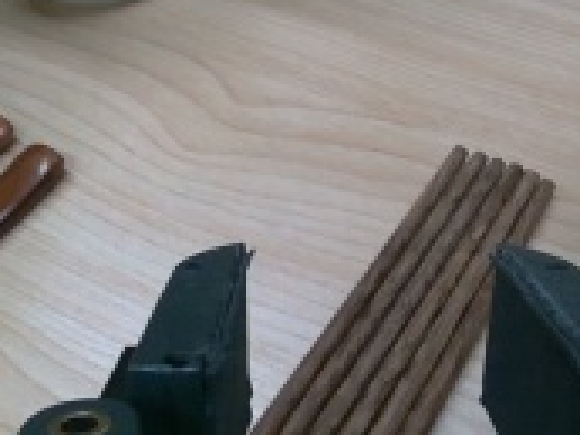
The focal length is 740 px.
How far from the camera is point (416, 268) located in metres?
0.190

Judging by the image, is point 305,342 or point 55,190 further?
point 55,190

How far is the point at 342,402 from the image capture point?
0.168 metres

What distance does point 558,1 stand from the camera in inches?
10.02

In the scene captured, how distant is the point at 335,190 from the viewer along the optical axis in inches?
8.48

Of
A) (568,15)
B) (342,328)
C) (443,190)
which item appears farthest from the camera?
(568,15)

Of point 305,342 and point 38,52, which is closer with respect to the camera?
point 305,342

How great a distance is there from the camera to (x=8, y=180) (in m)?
0.228

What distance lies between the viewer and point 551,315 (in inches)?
3.27

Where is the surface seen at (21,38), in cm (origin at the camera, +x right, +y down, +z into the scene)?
(-10.2, -6.8, 28.7)

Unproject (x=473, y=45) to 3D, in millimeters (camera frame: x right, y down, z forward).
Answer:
(62, -57, 247)

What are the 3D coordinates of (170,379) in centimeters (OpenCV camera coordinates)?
(-1.2, 1.6, 7.3)

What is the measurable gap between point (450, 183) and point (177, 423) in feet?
0.488

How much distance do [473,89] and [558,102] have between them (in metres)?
0.026

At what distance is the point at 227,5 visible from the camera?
0.281 meters

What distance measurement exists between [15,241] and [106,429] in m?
0.168

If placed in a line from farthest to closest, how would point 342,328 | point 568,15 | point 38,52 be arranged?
point 38,52 → point 568,15 → point 342,328

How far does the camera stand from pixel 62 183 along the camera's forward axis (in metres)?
0.234

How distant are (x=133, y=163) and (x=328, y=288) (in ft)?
0.265

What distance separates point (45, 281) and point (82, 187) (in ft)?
0.116

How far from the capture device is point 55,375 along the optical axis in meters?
0.190

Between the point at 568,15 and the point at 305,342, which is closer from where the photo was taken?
the point at 305,342
